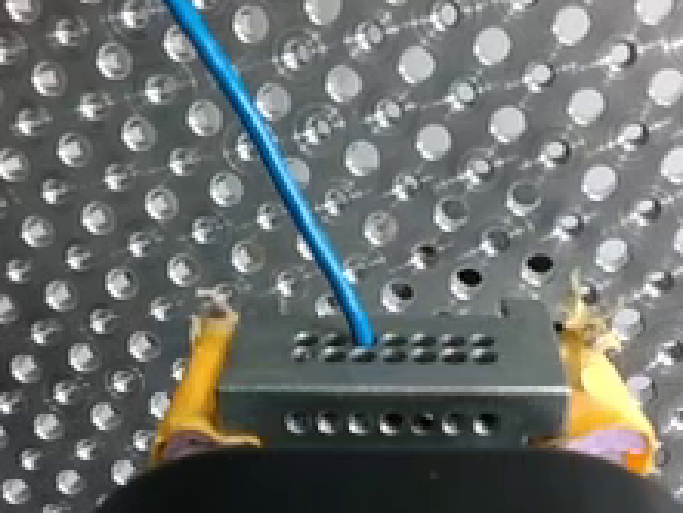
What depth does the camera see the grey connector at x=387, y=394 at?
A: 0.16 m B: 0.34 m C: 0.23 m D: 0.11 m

D

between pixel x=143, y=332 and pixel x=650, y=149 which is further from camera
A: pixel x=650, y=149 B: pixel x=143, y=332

B

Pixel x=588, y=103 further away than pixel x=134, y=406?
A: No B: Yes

A

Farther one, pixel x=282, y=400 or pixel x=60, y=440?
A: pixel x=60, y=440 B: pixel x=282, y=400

A

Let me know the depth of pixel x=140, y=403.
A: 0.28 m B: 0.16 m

A

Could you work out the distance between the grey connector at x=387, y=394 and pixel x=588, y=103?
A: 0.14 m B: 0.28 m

A

